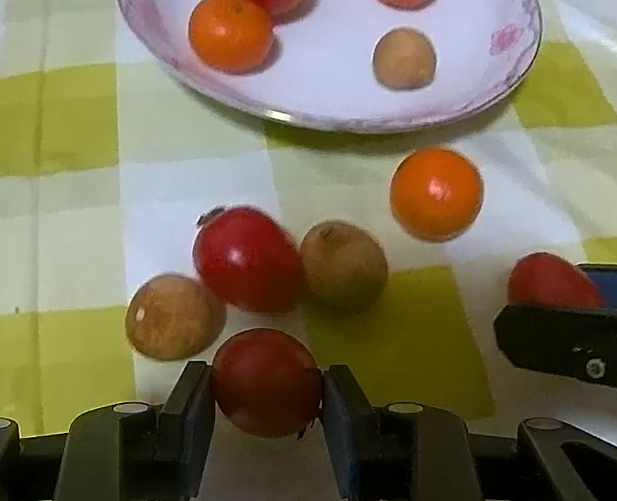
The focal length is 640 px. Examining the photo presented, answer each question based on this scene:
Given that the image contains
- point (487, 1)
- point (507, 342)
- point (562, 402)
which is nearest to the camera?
point (507, 342)

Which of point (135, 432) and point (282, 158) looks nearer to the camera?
point (135, 432)

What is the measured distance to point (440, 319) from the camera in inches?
8.50

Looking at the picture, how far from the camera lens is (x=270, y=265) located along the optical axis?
0.639 feet

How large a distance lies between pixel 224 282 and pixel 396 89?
0.12m

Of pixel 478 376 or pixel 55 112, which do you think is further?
pixel 55 112

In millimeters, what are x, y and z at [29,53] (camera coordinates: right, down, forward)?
(-123, -87, 254)

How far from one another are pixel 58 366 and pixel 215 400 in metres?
0.07

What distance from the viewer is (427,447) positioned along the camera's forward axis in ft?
0.31

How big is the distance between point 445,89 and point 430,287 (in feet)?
0.29

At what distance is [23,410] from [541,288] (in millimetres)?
159

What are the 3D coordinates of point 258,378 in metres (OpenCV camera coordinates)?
(-0.011, 0.029, 0.144)

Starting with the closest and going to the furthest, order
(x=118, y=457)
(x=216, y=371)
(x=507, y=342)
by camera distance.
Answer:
(x=118, y=457) < (x=216, y=371) < (x=507, y=342)

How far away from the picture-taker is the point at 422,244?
0.756 feet

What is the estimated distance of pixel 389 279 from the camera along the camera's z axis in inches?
8.73

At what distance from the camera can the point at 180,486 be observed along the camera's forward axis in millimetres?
105

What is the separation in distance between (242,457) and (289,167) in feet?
0.36

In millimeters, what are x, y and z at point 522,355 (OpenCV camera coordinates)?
(60, 29, 169)

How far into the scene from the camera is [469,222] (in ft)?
0.72

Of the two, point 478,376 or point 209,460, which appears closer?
point 209,460

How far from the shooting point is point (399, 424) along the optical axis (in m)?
0.11

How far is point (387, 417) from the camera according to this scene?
4.39 inches

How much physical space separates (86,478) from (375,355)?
137mm
